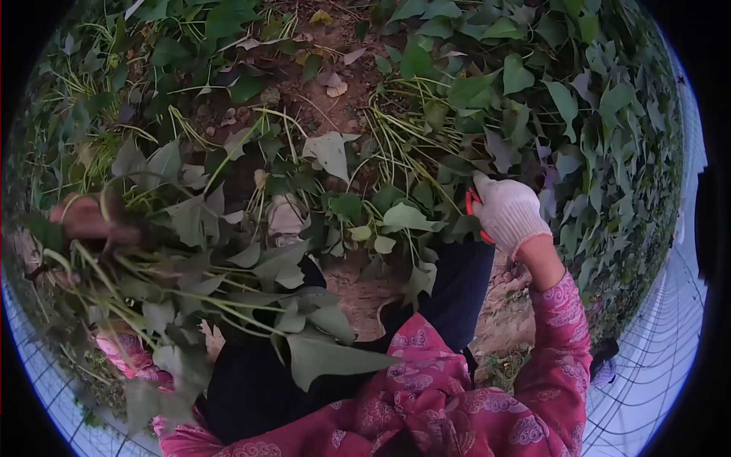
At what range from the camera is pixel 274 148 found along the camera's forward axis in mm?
271

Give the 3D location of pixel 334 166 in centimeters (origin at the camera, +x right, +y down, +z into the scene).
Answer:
(-2.8, -7.4, 27.9)

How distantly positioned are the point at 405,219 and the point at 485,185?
127mm

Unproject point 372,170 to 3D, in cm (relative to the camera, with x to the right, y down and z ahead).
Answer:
(2.7, -10.0, 40.6)

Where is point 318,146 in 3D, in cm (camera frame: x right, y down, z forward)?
(-4.7, -9.8, 27.2)

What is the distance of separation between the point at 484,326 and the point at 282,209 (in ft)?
2.76

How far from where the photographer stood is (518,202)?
231mm

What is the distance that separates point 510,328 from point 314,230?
0.94 m

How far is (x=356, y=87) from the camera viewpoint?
33.5 centimetres

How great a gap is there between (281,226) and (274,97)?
232mm

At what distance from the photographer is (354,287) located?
614mm

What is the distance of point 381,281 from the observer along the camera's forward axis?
60.0cm

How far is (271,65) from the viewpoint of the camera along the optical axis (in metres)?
0.26

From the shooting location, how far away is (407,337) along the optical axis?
0.36m

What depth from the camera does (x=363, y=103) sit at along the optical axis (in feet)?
1.15

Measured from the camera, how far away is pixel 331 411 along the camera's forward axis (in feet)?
0.57
